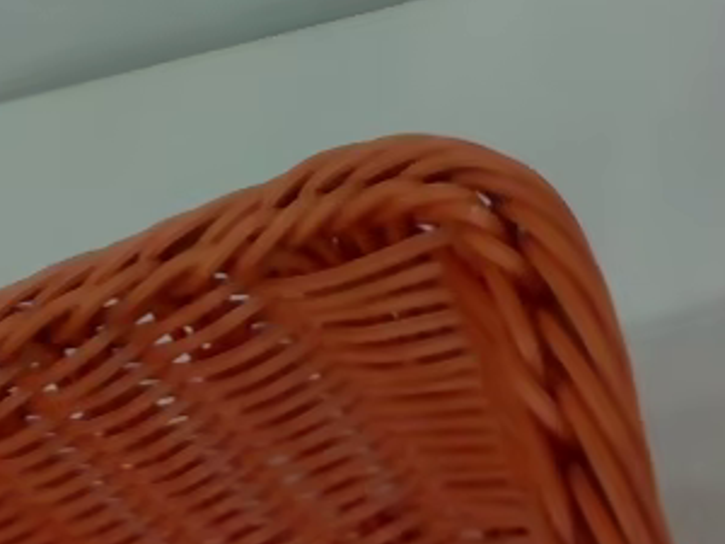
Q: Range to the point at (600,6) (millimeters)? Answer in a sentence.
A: The point at (600,6) appears at a camera distance of 437 millimeters.
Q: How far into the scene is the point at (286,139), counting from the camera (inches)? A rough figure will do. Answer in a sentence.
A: The depth of the point at (286,139) is 19 inches.
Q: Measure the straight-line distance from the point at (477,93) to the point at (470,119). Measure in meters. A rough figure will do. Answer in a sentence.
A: Between the point at (477,93) and the point at (470,119), the distance is 0.01 meters.
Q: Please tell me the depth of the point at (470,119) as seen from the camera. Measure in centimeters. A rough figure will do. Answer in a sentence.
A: From the viewpoint of this photo, the point at (470,119) is 44 centimeters away.
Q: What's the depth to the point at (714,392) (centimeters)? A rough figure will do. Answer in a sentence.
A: Seen from the camera, the point at (714,392) lies at a depth of 35 centimeters.
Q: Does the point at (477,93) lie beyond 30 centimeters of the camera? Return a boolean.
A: true
